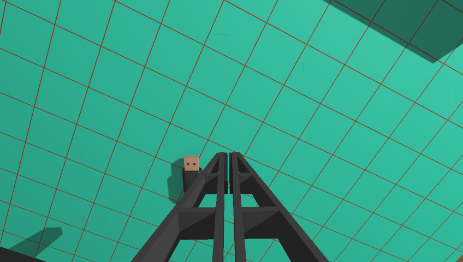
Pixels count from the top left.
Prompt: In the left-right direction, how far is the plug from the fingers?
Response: Left by 1.2 inches

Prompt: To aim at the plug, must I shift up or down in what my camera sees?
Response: Down

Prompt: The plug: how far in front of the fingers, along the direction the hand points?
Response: 3.0 inches

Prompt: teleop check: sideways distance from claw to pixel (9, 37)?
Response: Left by 6.2 inches

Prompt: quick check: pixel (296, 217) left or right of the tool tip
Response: Right

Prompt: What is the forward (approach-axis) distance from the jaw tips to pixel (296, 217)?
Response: 3.3 inches

